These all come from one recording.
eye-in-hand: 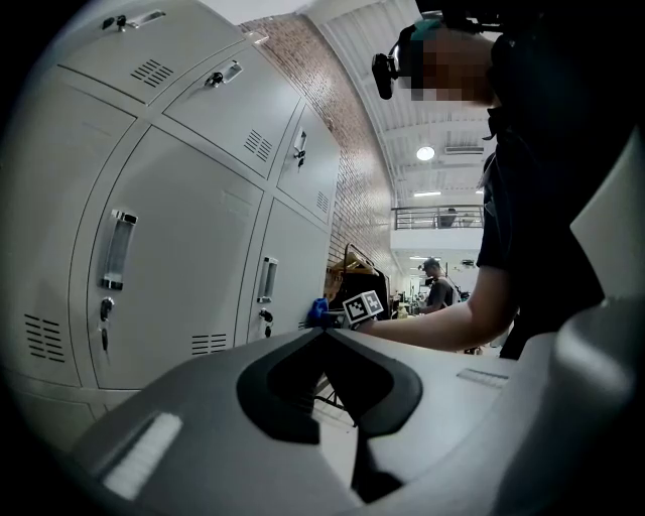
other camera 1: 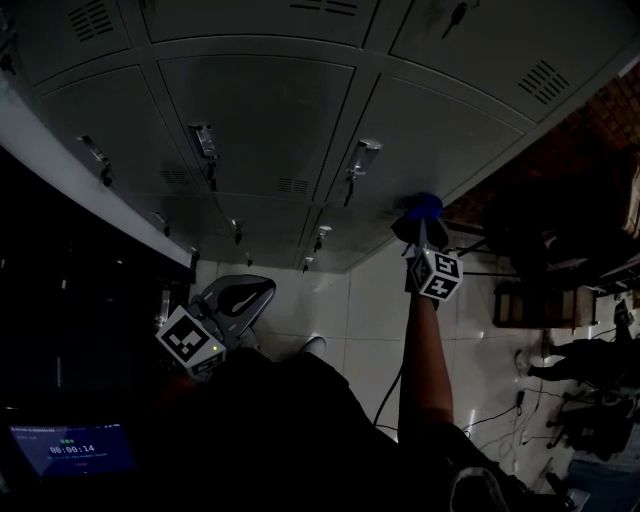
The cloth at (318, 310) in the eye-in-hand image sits 475 mm from the camera.
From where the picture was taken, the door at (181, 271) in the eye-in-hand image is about 188 mm away.
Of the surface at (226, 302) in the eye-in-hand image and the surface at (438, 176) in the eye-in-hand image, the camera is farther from the surface at (438, 176) in the eye-in-hand image.
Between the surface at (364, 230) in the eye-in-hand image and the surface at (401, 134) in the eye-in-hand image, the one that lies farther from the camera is the surface at (401, 134) in the eye-in-hand image.
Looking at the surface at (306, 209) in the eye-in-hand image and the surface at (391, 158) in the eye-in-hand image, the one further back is the surface at (391, 158) in the eye-in-hand image.
